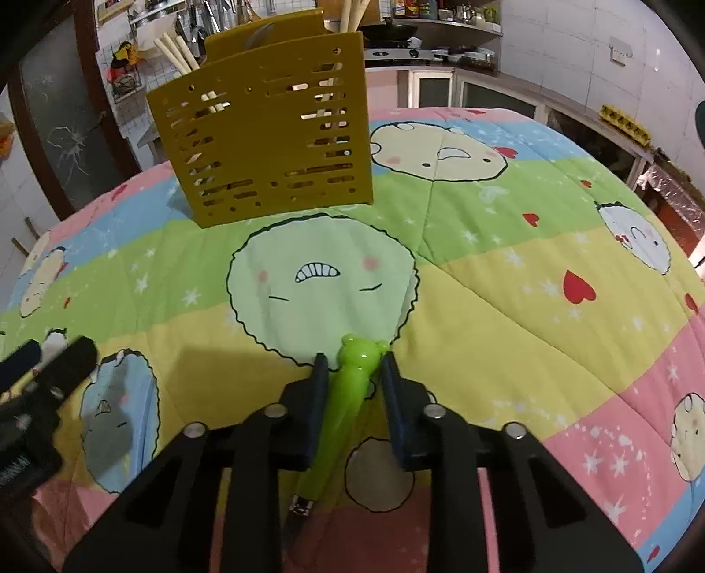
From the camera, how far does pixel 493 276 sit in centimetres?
14.4

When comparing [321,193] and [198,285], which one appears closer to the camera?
[198,285]

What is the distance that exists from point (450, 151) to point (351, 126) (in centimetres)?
13.1

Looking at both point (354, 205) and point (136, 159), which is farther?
point (136, 159)

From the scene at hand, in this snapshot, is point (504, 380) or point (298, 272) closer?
point (504, 380)

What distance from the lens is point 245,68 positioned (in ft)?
0.377

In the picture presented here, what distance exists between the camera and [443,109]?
0.327 meters

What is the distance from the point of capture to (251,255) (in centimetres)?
17.0

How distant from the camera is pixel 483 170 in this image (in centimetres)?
21.1

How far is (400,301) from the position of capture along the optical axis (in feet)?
0.468

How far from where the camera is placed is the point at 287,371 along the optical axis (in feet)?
0.403

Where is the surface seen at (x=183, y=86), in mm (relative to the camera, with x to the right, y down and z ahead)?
(-111, -133, 114)

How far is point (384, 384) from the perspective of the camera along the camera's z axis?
0.101 meters

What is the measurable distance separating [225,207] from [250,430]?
181 mm

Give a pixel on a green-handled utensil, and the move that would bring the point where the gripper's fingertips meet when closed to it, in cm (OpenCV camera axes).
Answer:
[347,405], offset (-0.3, 1.2, -2.3)

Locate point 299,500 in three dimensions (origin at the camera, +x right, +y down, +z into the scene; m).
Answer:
(-0.021, 0.083, 0.081)

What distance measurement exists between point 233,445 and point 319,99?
18.4cm

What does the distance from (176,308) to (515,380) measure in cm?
19.9
